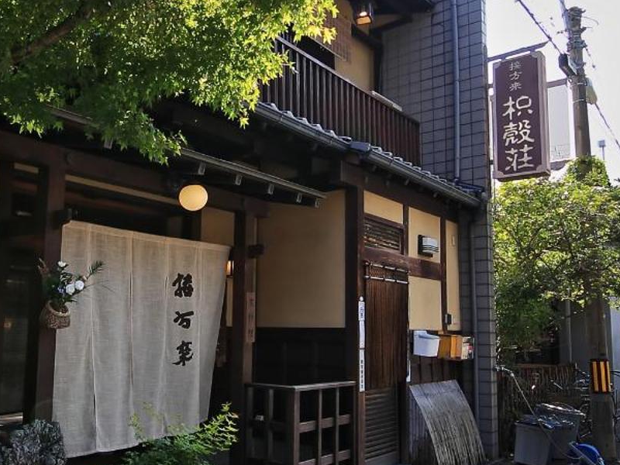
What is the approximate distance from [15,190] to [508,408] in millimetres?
9479

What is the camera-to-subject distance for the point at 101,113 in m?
3.85

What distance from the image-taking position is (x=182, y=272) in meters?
7.89

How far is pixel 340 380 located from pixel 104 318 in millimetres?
3512

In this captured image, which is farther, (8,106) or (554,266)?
(554,266)

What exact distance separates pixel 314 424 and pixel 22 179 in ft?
14.3

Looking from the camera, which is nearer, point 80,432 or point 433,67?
point 80,432

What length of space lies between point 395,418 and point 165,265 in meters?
4.57

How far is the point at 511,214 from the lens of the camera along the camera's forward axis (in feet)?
48.4

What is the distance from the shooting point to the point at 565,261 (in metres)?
14.1

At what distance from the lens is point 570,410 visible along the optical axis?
12.8 meters

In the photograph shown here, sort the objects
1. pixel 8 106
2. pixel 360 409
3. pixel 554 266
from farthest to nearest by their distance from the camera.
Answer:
pixel 554 266
pixel 360 409
pixel 8 106

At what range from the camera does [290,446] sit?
8.10 metres

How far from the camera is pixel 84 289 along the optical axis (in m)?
6.11

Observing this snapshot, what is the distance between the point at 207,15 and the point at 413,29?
359 inches

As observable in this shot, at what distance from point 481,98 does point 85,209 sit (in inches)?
274

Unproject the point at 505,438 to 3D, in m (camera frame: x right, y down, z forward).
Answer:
(3.00, 3.27, 12.66)

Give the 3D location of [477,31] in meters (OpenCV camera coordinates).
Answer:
(2.65, -3.35, 11.88)

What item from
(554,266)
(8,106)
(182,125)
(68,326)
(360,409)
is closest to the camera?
(8,106)

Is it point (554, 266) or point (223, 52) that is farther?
point (554, 266)

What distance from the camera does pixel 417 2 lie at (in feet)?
40.1

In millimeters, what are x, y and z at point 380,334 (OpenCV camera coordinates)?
(850, 1340, 10040)

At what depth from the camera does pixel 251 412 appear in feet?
27.9
